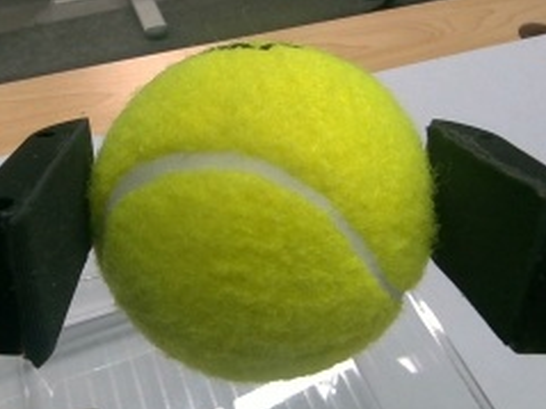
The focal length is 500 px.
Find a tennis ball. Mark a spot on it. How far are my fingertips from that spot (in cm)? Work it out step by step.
Where the fingertips would meet: pixel (247, 175), depth ≈ 10.8 cm
Tennis ball: pixel (261, 190), depth ≈ 6.6 cm
Forward = object depth - fingertip depth = 6.6 - 10.8 = -4.2 cm
Right of the fingertips ≈ 0.0 cm
Down from the fingertips ≈ 0.4 cm
Straight-line distance = √(forward² + right² + down²) = √((-4.2)² + 0.0² + 0.4²) = 4.2 cm
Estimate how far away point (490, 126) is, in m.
0.351
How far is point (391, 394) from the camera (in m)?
0.227
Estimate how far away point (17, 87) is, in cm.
38.8
